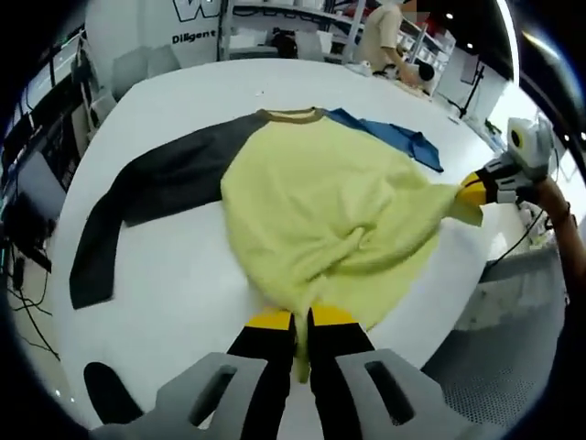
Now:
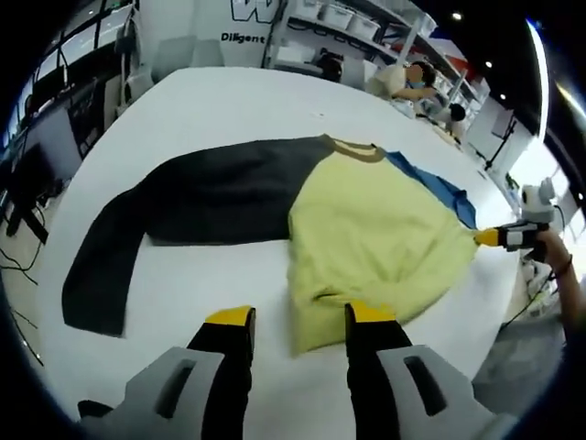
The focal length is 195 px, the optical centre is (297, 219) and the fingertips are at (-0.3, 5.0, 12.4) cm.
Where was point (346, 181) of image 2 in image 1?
[279, 143]
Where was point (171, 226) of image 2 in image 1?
[139, 210]
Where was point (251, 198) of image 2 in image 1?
[194, 175]
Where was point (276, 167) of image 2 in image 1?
[214, 147]
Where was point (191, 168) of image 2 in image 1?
[147, 164]
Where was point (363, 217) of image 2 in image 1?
[301, 176]
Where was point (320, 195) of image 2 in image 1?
[252, 163]
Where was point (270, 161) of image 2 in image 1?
[210, 144]
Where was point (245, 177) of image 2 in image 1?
[191, 161]
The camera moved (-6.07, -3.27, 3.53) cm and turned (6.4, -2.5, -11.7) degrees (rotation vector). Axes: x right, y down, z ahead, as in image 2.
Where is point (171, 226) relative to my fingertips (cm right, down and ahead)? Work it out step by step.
Same point in image 1: (139, 210)
Lens distortion: too large to triangulate
Depth by eye ≈ 14.7 cm
Right of the camera ≈ -11.2 cm
Down from the camera ≈ 0.6 cm
From the fingertips = (right, down, depth) - fingertips = (-11.2, 0.6, 14.7) - (-0.3, 5.0, 12.4) = (-10.9, -4.4, 2.3) cm
Would the fingertips close on that exact spot? no
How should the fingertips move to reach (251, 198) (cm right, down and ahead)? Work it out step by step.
Same point in image 1: (194, 175)
Lens distortion: too large to triangulate
Depth by eye ≈ 19.0 cm
Right of the camera = (x - centre x) · depth / focal length = (251 - 297) · 19.0 / 195 = -4.5 cm
Down from the camera = (y - centre y) · depth / focal length = (198 - 219) · 19.0 / 195 = -2.0 cm
From the fingertips = (right, down, depth) - fingertips = (-4.5, -2.0, 19.0) - (-0.3, 5.0, 12.4) = (-4.2, -7.0, 6.6) cm
Would the fingertips close on that exact spot? no
